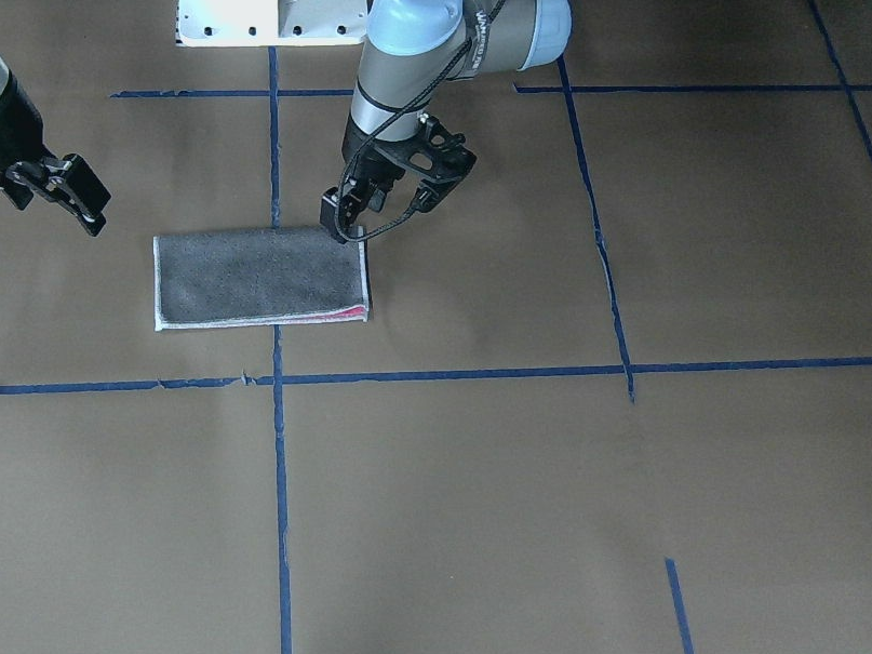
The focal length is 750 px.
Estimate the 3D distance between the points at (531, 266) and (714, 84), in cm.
40.3
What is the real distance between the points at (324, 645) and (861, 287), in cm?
77.1
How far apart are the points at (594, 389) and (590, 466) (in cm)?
8.8
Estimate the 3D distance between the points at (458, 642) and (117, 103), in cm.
75.8
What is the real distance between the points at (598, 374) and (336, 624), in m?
0.398
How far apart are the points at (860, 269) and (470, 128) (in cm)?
51.1
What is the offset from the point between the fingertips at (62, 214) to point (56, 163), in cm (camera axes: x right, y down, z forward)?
3.2, -3.3, -10.2
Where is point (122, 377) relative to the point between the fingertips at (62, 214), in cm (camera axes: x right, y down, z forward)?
3.5, 17.2, 9.1
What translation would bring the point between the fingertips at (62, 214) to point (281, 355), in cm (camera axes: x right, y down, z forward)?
21.0, 14.8, 10.7
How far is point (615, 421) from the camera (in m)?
0.838
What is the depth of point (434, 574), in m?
0.757
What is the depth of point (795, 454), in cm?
82.8
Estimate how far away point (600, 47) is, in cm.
105.9
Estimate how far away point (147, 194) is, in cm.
92.9
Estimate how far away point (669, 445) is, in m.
0.821
